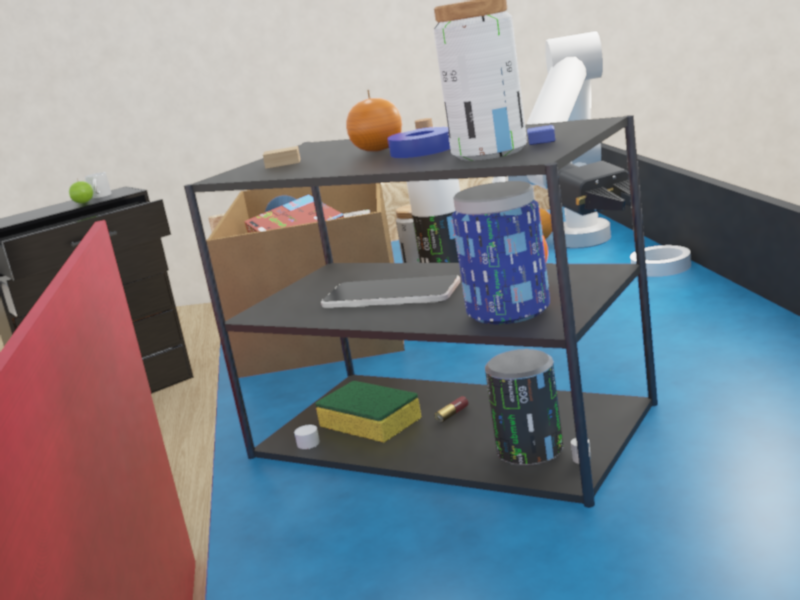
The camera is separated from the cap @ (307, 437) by 44.5 inches.
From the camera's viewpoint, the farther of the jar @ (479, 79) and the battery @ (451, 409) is the battery.
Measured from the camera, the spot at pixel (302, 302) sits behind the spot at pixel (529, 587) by 12.3 inches.
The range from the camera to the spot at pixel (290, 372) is 55.7 inches.
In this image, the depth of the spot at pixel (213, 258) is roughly 54.0 inches.
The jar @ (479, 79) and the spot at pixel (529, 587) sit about 18.3 inches from each other.
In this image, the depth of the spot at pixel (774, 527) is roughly 33.4 inches.
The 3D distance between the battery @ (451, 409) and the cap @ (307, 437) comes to 7.1 inches.
